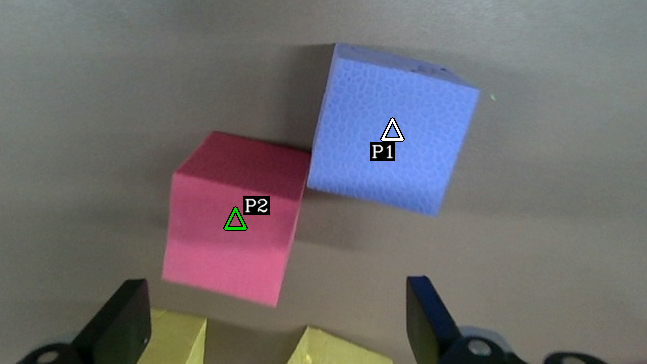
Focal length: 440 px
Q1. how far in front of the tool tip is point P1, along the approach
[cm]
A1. 2.4 centimeters

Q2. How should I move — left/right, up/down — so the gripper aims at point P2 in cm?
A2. 2.2 centimeters left / 1.2 centimeters up

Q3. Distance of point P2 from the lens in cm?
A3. 20.1 centimeters

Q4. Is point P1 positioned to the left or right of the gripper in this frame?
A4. right

